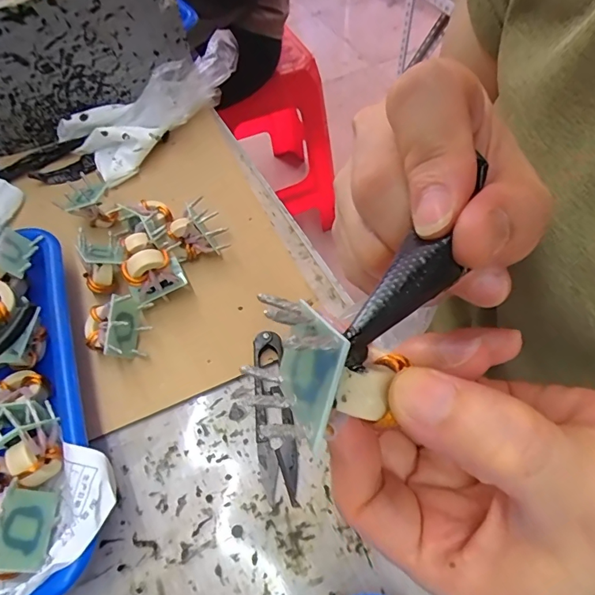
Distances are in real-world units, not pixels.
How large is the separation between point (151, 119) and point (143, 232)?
0.13 m

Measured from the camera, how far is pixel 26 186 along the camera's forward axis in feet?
1.29

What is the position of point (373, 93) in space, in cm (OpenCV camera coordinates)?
(26.5, -71.3, 156.9)

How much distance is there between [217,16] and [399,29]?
1.35 metres

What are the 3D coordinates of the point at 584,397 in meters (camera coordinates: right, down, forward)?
(0.092, 0.032, 0.143)

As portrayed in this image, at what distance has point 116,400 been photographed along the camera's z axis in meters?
0.29

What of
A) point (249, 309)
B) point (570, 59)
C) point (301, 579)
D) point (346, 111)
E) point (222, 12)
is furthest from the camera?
point (346, 111)

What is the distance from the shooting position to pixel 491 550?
116 mm

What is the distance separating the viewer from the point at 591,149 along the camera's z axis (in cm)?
17.9

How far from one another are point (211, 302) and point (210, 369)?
5.3 cm

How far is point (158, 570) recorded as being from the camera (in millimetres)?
235

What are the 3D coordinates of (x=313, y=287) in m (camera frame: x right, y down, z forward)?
(0.012, -0.007, 0.333)

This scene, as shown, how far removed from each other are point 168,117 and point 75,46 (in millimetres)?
89

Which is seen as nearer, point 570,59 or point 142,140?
point 570,59

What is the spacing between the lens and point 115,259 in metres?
0.32

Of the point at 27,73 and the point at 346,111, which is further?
the point at 346,111

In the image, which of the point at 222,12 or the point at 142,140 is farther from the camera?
the point at 222,12

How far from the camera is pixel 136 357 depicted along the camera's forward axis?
11.92 inches

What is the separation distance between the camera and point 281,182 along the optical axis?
146.9cm

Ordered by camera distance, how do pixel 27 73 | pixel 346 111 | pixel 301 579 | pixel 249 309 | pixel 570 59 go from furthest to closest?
1. pixel 346 111
2. pixel 27 73
3. pixel 249 309
4. pixel 301 579
5. pixel 570 59

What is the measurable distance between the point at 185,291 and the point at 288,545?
0.592 ft

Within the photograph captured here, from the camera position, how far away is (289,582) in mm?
231

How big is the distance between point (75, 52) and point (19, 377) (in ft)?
0.90
